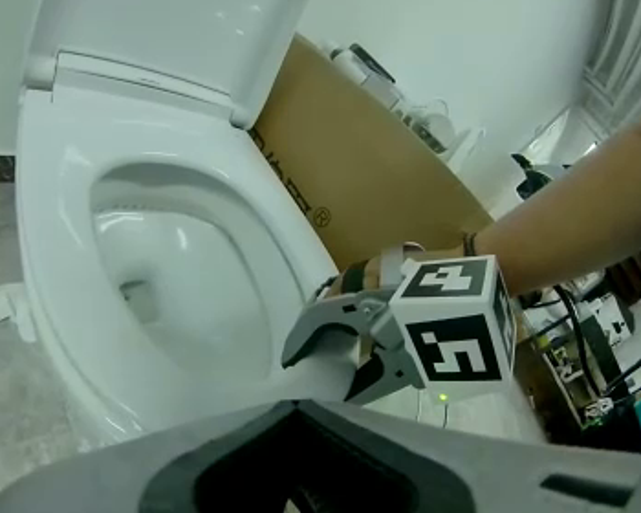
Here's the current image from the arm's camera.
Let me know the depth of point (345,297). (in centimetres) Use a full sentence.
Seen from the camera, point (345,297) lies at a depth of 22.9 centimetres.

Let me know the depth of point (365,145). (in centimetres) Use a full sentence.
Seen from the camera, point (365,145) lies at a depth of 41.6 centimetres.

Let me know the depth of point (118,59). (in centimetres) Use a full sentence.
Seen from the camera, point (118,59) lies at a depth of 29.8 centimetres.

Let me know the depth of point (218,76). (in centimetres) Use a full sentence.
Seen from the camera, point (218,76) lies at a depth of 43.1 centimetres.

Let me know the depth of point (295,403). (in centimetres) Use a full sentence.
Seen from the camera, point (295,403) lies at a depth of 9.7 centimetres.

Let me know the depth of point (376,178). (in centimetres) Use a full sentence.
Seen from the camera, point (376,178) lies at a depth of 41.0 centimetres.

